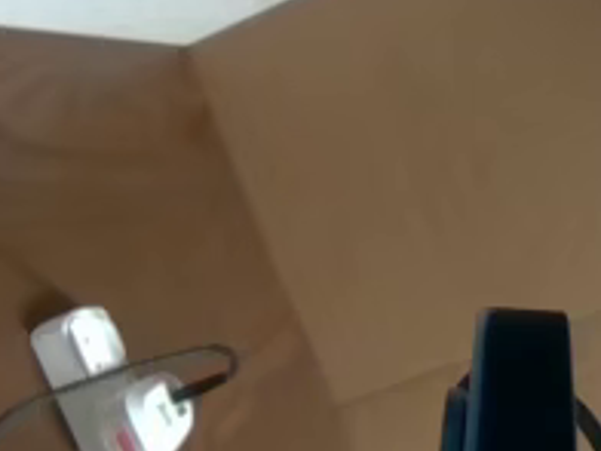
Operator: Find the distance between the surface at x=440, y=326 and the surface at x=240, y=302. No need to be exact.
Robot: 21 centimetres
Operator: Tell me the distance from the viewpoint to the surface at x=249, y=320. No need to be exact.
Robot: 97 centimetres
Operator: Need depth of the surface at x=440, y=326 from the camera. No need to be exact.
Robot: 102 centimetres
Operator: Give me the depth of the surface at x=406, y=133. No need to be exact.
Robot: 100 centimetres
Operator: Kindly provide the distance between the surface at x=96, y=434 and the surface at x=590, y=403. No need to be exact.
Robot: 53 centimetres
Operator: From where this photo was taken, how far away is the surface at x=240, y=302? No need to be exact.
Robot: 97 centimetres
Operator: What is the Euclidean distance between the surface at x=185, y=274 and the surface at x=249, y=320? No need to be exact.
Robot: 11 centimetres
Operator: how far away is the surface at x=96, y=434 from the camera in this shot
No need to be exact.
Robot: 66 centimetres
